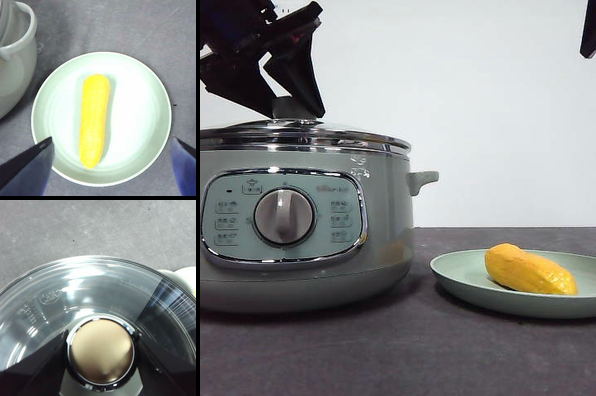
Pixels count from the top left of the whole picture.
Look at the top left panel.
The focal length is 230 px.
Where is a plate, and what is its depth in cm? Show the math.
Pixel: (155, 104)
Opposite edges: (64, 63), (140, 173)
Span in pixels = √((140 − 64)² + (173 − 63)²) = 134 px
Actual span ≈ 19.8 cm
Depth = focal length × actual span / span in pixels = 230 × 19.8 / 134 = 34.0 cm
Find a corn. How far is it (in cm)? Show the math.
Pixel: (93, 119)
Opposite edges: (91, 168), (97, 74)
Span in pixels = √((97 − 91)² + (168 − 74)²) = 94 px
Actual span ≈ 13.2 cm
Depth = focal length × actual span / span in pixels = 230 × 13.2 / 94 = 32.3 cm
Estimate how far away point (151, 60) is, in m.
0.386
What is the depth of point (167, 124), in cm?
32.1
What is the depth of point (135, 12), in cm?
42.4
